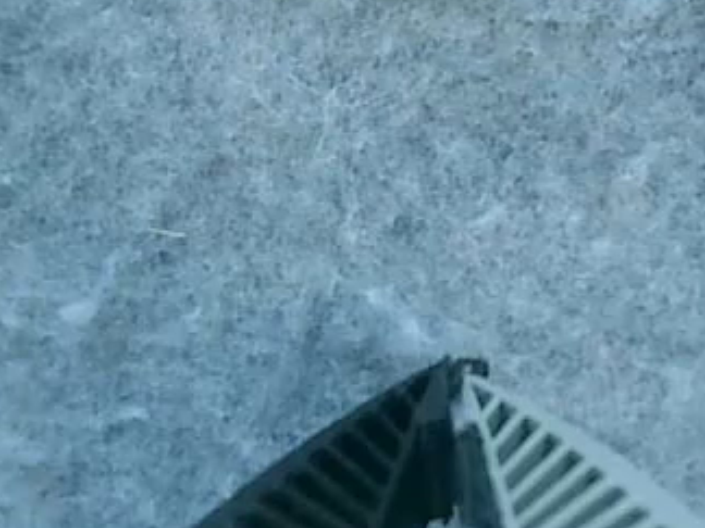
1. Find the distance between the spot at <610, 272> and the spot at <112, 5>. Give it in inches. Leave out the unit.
3.4
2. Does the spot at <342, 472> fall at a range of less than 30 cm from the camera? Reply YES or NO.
YES.
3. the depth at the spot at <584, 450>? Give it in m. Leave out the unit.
0.104
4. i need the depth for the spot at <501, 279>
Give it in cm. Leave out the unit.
13.5
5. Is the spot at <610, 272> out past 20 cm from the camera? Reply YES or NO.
NO.
